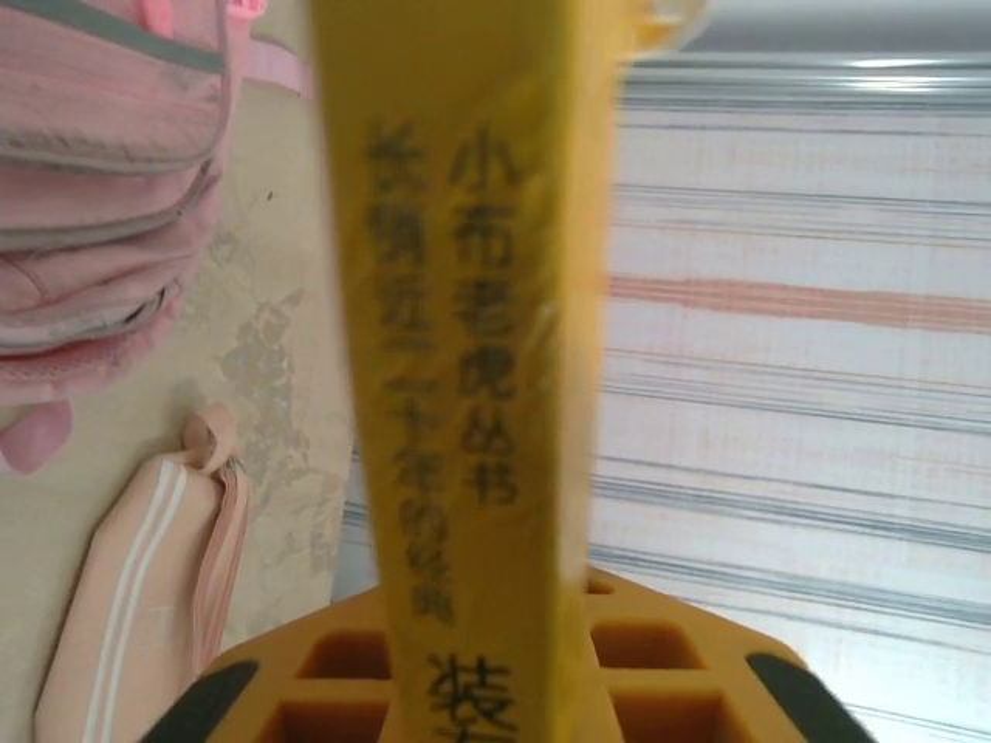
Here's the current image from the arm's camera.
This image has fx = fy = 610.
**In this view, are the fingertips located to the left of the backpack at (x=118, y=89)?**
no

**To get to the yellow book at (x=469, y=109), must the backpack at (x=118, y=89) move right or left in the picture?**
right

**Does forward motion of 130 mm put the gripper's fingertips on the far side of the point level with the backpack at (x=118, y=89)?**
no

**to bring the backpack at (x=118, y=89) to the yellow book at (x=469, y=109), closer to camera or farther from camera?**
closer

